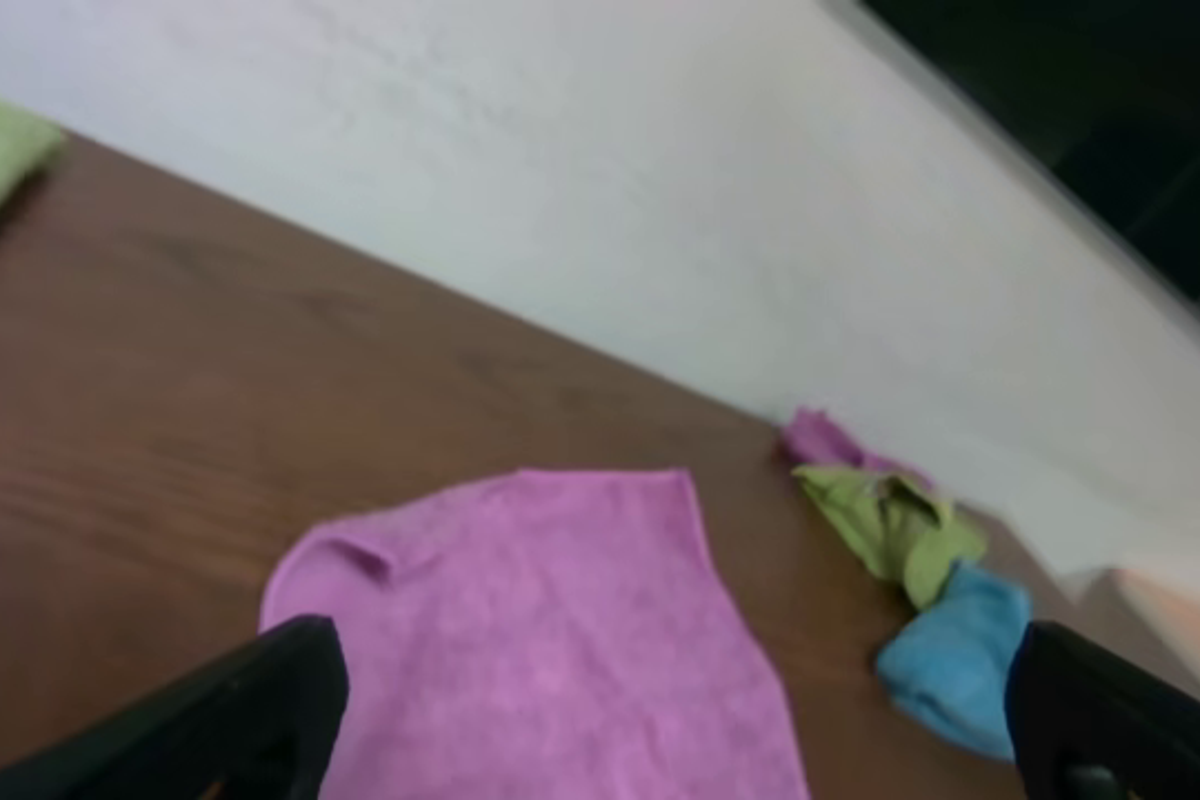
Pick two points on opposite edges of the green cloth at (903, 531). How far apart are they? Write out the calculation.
Actual size: about 14.1 cm
Opposite edges: (840, 468), (948, 576)
Size in pixels = sqrt((948 - 840)^2 + (576 - 468)^2) = 153 px
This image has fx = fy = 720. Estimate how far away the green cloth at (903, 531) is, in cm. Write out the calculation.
Depth = focal length * actual size / size in pixels = 720 * 14.1 / 153 = 66.4 cm
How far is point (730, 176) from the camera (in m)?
0.657
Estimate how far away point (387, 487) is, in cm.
39.7
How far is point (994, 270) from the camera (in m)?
0.799
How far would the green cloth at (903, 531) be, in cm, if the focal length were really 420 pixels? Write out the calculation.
Depth = focal length * actual size / size in pixels = 420 * 14.1 / 153 = 38.7 cm
